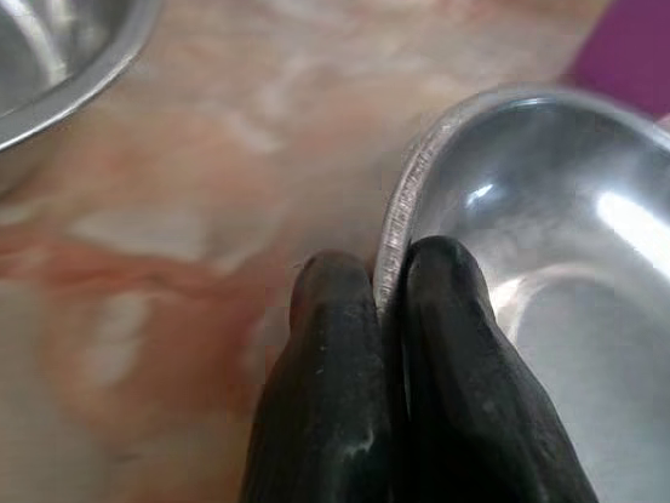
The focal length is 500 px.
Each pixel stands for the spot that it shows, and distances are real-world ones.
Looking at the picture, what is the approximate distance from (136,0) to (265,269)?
0.07 metres

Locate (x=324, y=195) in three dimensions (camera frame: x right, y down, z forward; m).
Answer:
(-0.003, -0.018, 0.161)

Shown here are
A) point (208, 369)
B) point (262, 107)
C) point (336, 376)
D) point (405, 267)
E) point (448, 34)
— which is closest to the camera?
point (336, 376)

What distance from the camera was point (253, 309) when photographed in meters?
0.13

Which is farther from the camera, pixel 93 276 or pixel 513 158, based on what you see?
pixel 513 158

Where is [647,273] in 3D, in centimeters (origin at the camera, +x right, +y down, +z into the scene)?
(10.9, 0.8, 16.8)

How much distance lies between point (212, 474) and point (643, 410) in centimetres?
12.6

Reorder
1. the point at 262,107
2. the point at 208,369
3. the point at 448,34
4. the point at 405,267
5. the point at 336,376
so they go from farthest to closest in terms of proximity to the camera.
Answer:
the point at 448,34 > the point at 262,107 > the point at 208,369 > the point at 405,267 > the point at 336,376

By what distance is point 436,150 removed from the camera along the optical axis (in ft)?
0.39

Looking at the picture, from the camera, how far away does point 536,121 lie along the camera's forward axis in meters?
0.14

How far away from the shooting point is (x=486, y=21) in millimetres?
269

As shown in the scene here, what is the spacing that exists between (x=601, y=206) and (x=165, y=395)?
0.15 meters

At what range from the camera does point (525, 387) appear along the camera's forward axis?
0.06 metres

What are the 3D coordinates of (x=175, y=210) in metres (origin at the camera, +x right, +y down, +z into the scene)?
(-0.046, -0.012, 0.142)

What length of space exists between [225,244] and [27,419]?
6.2 cm

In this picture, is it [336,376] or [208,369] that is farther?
[208,369]

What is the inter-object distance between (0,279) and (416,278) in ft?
0.32

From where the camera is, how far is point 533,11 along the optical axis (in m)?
0.30

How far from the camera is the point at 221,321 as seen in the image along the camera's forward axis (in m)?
0.13

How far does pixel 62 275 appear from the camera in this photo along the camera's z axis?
0.12 meters

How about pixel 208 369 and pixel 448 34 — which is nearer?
pixel 208 369

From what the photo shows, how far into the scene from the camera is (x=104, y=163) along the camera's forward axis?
0.466 feet

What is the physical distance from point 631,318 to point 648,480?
0.05 metres
